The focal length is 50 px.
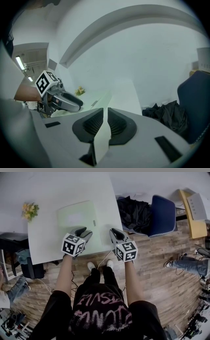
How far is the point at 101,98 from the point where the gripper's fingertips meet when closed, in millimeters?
130

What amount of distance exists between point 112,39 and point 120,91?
538 millimetres

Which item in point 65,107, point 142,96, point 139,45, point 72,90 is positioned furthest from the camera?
point 72,90

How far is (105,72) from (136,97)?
1.451 feet

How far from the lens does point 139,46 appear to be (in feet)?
1.173

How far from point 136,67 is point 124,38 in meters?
0.321

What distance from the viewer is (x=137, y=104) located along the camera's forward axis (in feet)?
0.598

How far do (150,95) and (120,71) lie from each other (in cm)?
45.2

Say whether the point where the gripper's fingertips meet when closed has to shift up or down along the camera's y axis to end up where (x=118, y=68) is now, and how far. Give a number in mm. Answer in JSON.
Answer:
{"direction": "up", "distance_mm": 218}

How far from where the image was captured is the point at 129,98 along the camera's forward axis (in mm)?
246

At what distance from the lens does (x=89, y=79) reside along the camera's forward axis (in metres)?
0.721

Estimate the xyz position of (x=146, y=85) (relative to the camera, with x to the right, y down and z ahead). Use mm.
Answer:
(439, 15, 437)

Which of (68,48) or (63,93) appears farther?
(68,48)

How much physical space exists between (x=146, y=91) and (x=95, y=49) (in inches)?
30.45

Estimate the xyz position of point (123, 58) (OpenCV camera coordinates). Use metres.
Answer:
(0.188, -0.260, 0.456)

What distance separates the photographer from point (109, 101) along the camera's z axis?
0.284 metres

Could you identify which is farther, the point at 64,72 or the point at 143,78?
the point at 64,72

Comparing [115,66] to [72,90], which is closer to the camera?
[115,66]

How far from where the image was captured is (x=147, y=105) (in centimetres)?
48.5

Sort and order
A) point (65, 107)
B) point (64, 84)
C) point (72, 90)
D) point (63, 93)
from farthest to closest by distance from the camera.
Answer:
point (72, 90)
point (64, 84)
point (63, 93)
point (65, 107)

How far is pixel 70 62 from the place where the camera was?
0.816 m

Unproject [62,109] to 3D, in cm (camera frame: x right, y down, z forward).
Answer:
(-15.0, 8.9, 13.2)

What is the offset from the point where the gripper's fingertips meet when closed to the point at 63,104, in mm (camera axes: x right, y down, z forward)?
(-127, 15, 19)

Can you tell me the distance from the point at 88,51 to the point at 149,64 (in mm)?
735

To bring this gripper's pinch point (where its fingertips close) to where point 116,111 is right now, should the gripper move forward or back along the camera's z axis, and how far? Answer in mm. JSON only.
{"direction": "back", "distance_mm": 19}

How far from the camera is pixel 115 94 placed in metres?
0.360

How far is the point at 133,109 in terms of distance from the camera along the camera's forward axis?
6.59 inches
